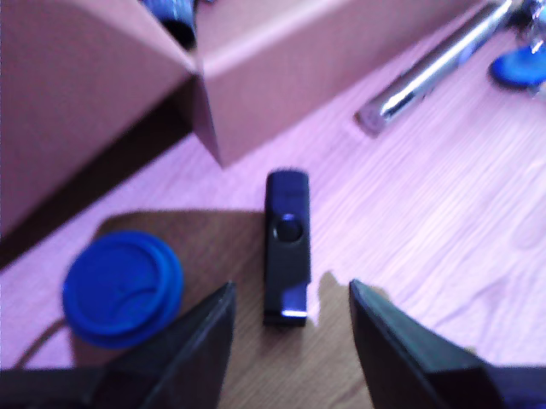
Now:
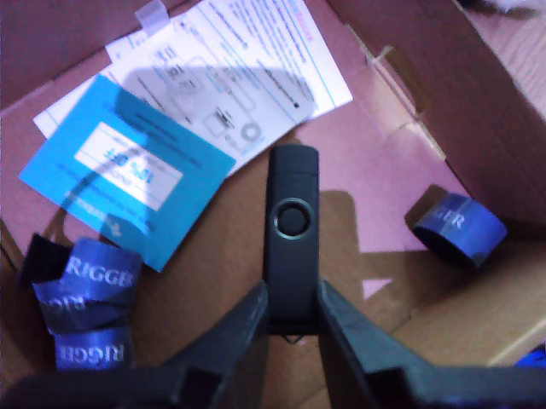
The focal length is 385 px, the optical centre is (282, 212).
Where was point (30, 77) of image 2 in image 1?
out of view
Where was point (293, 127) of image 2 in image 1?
out of view
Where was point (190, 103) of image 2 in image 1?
out of view
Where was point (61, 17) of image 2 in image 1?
out of view
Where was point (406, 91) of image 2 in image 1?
out of view
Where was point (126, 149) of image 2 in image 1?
out of view
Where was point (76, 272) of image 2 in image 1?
out of view
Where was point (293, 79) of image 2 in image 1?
out of view
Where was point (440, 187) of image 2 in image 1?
out of view
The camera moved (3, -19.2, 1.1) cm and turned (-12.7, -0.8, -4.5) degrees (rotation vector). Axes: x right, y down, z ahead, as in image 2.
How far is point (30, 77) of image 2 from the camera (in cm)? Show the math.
Same point in image 1: out of view, so can't triangulate
Depth by eye ≈ 17.9 cm
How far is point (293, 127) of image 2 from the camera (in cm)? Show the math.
Same point in image 1: out of view, so can't triangulate
Depth by eye ≈ 19.1 cm
